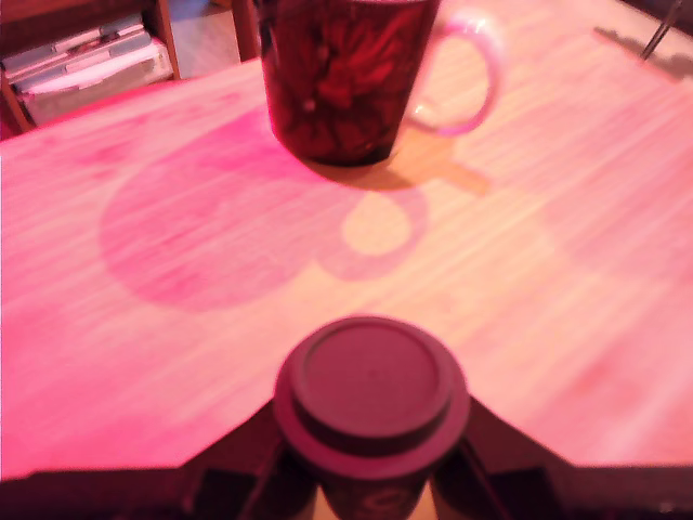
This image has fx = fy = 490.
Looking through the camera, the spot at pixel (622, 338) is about 18.8 cm away.
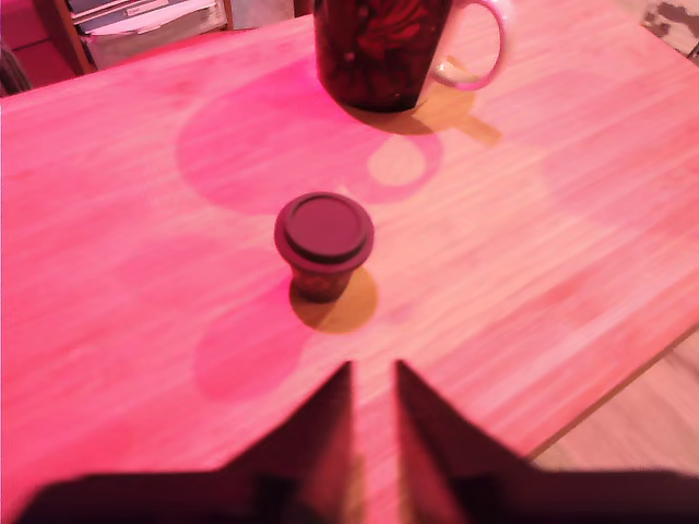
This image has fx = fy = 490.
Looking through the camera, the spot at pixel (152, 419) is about 17.6 cm away.
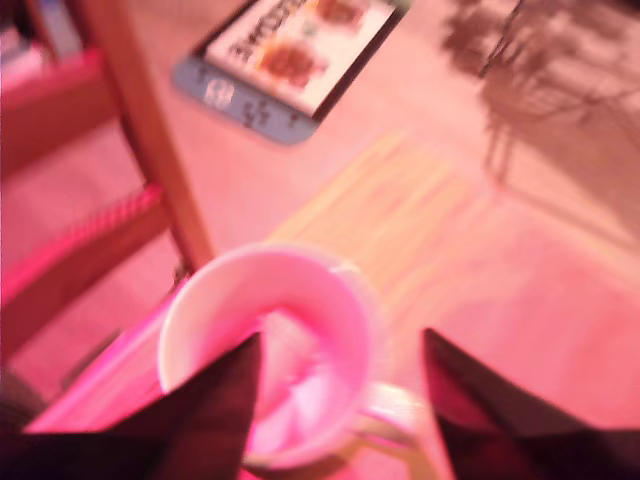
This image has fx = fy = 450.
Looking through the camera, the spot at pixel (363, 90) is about 138.7 cm away.
